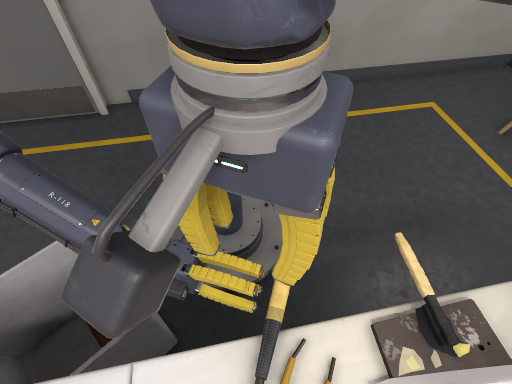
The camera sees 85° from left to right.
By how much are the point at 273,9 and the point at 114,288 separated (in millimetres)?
89

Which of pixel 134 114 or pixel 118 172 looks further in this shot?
pixel 134 114

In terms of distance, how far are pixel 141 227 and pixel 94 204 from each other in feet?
1.460

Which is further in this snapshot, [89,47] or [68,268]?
[89,47]

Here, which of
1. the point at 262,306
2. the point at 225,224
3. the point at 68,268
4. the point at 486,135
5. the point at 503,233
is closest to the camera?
the point at 225,224

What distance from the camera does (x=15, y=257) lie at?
4.257ft

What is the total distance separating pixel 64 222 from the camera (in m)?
0.440

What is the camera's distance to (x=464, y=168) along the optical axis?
5.514 ft

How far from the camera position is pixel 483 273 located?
1.271 m

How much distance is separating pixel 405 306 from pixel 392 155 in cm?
148.8

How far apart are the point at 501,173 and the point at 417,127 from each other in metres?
0.547

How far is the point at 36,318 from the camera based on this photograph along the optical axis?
0.995 metres

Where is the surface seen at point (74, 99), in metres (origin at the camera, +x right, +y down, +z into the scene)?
(-1.208, -0.616, 1.863)

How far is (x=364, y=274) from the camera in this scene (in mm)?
1263

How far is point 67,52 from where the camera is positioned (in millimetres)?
1642

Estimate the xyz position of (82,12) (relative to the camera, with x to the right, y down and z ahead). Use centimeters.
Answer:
(-98.8, -102.2, 159.3)

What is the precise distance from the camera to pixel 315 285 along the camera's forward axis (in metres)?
1.230

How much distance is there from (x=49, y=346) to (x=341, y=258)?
1245 millimetres

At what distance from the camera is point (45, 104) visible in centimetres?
185.1

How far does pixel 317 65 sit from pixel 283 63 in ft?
0.055

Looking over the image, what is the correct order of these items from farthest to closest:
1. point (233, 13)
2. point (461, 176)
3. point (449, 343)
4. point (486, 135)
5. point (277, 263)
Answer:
point (486, 135)
point (461, 176)
point (449, 343)
point (277, 263)
point (233, 13)

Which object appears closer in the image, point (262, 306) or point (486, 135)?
point (262, 306)

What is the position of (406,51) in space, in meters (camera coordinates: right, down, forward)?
(1.175, -1.097, 2.185)
